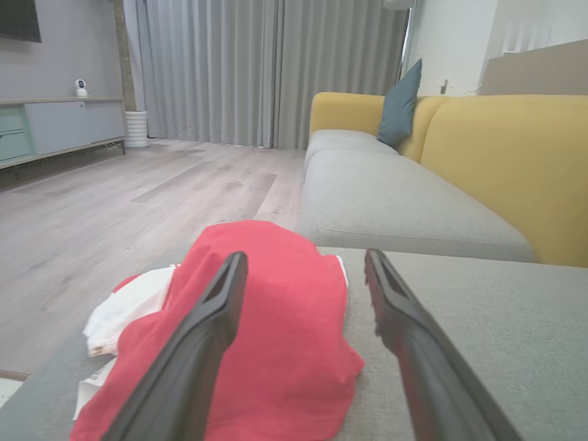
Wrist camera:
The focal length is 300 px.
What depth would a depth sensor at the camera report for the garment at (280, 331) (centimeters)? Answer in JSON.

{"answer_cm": 21}

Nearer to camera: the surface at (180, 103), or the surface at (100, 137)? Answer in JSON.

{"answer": "surface at (100, 137)"}

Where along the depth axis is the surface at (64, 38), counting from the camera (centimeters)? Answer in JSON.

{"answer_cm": 246}

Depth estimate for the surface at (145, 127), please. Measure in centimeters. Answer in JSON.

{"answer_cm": 316}

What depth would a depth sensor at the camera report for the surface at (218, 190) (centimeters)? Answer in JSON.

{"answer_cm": 200}

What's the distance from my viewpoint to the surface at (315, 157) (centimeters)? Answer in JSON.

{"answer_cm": 152}

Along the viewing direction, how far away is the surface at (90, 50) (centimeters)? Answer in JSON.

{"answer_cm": 275}

